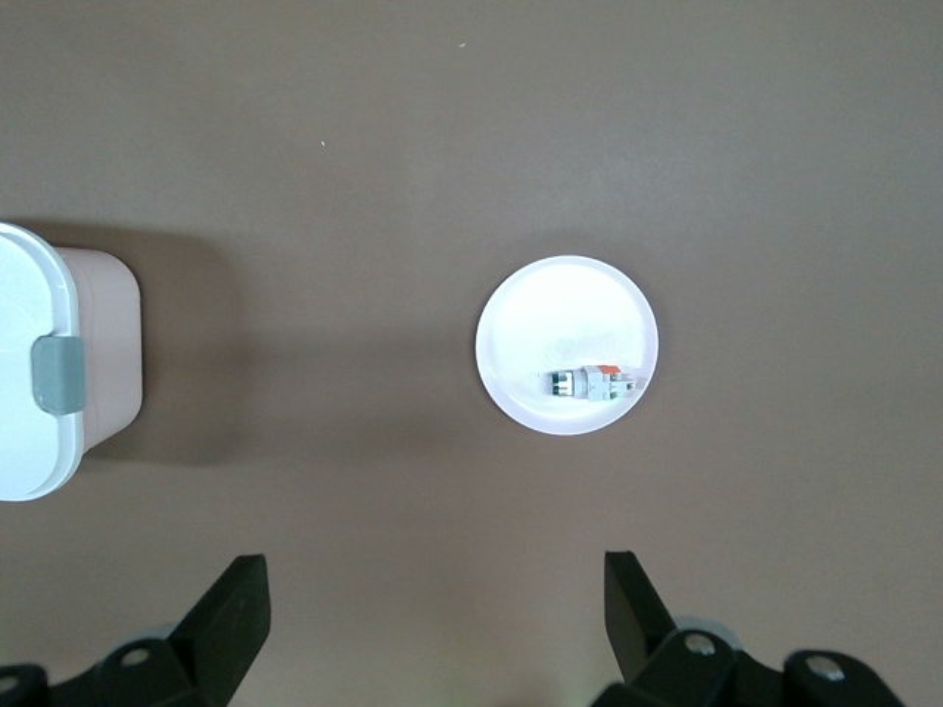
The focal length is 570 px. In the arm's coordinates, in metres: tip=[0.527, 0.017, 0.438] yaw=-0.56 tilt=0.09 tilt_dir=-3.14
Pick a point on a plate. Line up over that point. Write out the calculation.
Plate: pixel (568, 312)
Where the gripper would land: (490, 346)
Offset right in the image ≈ 0.079 m
Offset up in the image ≈ 0.033 m
Image right, in the arm's axes = (cos(yaw), sin(yaw)) = (cos(-0.56), sin(-0.56)) = (0.847, -0.531)
Image up, in the arm's axes = (-sin(yaw), cos(yaw)) = (0.531, 0.847)
Move = offset right × image right + offset up × image up = 0.079 × (0.847, -0.531) + 0.033 × (0.531, 0.847) = (0.084, -0.014) m
Target = tip + move = (0.527, 0.017) + (0.084, -0.014) = (0.611, 0.003) m
Distance to move = √(0.084² + (-0.014)²) = 0.085 m
Lined up to begin with (within 0.02 m)? 0.085 ≥ 0.02, so no
